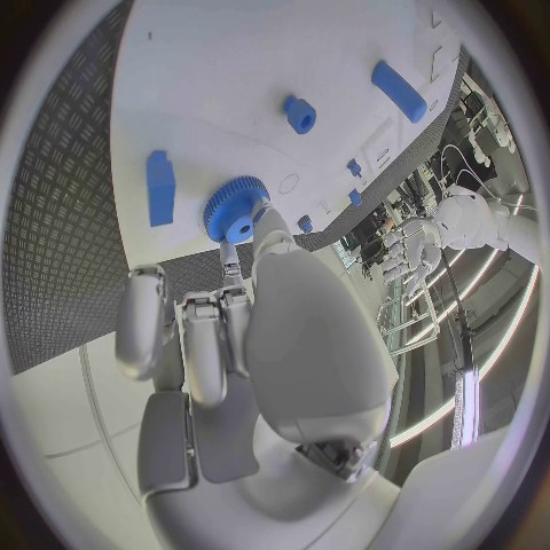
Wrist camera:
### Longest visible extent of the blue block at column 160, row 182 (mm)?
29

### The blue block at column 160, row 182 — depth (mm)?
50

### From where this photo was taken, how far away is the blue gear at column 228, row 212 (mm)?
107

